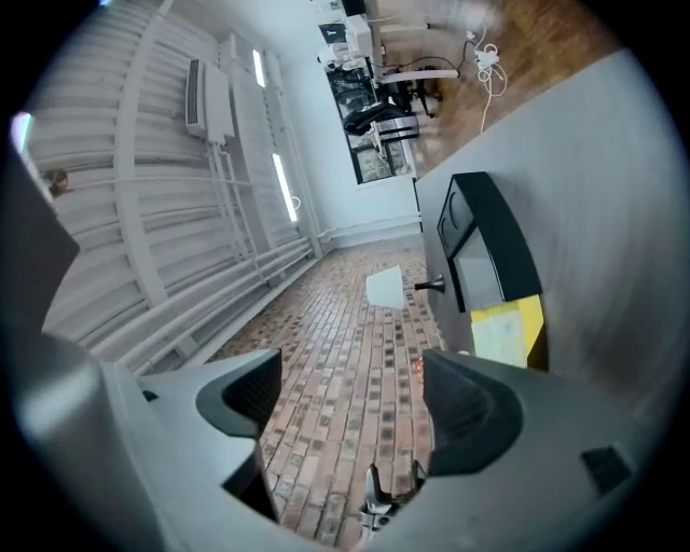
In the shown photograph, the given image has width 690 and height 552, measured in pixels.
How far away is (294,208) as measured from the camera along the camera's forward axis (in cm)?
332.3

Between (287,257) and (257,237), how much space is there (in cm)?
56.4

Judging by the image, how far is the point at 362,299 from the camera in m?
1.402

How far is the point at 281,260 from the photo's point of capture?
2.365 meters

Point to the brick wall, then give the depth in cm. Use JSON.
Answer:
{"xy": [355, 334], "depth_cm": 98.3}

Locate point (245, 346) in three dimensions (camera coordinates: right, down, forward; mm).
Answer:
(-777, 567, 1065)

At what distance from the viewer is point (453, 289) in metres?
0.582

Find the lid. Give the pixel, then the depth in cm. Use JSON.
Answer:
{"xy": [458, 222], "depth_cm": 30.0}

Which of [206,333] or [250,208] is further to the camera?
[250,208]

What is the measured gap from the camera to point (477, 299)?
0.946ft

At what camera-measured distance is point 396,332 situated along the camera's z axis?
0.914 m

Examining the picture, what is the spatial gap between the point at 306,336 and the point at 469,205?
3.662 ft

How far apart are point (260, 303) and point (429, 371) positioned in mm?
2066

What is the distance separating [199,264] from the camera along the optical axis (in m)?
1.497

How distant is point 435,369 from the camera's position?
0.227 feet

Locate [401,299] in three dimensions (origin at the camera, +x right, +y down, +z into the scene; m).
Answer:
(0.242, 0.116, 0.687)

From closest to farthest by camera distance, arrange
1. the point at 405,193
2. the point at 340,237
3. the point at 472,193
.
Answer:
1. the point at 472,193
2. the point at 405,193
3. the point at 340,237

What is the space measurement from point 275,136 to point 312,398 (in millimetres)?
4355

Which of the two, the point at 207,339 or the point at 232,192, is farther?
the point at 232,192
